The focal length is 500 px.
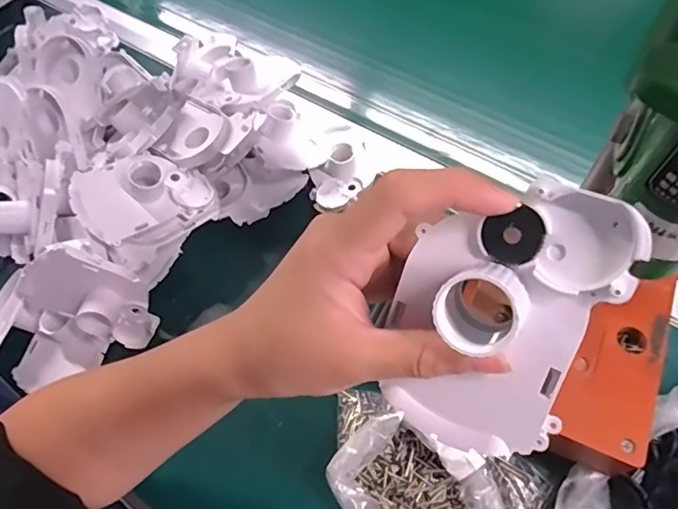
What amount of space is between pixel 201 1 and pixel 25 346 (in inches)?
45.92

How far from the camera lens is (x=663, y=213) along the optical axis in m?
0.201

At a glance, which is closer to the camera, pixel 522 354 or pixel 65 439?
pixel 522 354

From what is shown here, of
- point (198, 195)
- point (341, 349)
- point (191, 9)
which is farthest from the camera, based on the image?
point (191, 9)

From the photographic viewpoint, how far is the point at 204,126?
44.4 centimetres

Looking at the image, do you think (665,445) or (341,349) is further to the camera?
(665,445)

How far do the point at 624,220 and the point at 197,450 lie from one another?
12.74 inches

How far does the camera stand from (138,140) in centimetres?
41.9

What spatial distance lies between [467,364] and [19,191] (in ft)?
1.491

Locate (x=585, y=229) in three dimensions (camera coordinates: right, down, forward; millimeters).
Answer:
(80, -8, 163)

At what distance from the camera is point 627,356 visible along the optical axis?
1.042ft

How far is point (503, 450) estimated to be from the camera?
0.184 m

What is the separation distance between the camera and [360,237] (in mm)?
172

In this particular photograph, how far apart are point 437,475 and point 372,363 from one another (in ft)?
0.696

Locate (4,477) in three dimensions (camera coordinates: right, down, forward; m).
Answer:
(-0.170, 0.113, 0.254)

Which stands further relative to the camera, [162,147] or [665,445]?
[162,147]

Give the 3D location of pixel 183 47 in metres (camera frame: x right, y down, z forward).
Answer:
(-0.149, -0.198, 0.479)

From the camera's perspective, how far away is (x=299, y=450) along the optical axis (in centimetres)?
37.5

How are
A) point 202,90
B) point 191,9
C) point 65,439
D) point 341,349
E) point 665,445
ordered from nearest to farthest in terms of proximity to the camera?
point 341,349
point 65,439
point 665,445
point 202,90
point 191,9

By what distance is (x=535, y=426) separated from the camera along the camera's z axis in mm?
178

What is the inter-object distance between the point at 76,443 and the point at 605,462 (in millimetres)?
318

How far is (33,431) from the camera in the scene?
280mm
